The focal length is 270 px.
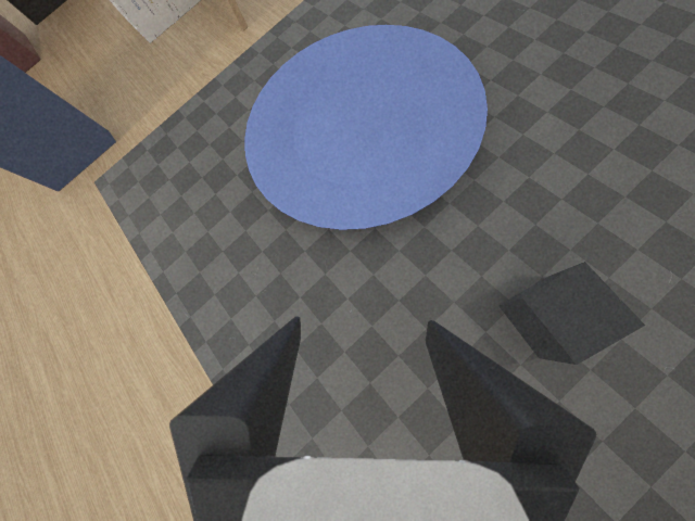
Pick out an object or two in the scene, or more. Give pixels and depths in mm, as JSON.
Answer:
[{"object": "block", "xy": [570, 316], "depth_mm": 160}, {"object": "plate", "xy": [366, 127], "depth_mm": 274}]

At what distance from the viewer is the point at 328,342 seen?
22.8 cm

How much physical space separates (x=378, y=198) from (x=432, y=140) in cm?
7.7

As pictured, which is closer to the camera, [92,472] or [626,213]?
[626,213]

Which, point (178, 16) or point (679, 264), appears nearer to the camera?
point (679, 264)

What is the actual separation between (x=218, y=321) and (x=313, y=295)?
3.76 inches

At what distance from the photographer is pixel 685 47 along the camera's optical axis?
0.23 m

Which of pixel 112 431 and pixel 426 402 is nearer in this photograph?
pixel 426 402

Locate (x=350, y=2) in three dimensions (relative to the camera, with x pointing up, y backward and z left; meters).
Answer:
(0.323, -0.333, -0.003)

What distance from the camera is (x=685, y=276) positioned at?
191 millimetres

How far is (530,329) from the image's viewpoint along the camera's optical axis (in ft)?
0.59

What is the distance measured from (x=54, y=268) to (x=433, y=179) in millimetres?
1660

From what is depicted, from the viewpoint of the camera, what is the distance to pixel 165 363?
3.117 ft

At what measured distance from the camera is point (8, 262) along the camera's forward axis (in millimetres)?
1240

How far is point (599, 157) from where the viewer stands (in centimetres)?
22.5

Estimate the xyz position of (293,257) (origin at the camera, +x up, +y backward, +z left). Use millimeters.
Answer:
(3, -255, 52)

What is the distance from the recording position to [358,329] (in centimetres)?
22.6

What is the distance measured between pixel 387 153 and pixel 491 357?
0.658 feet
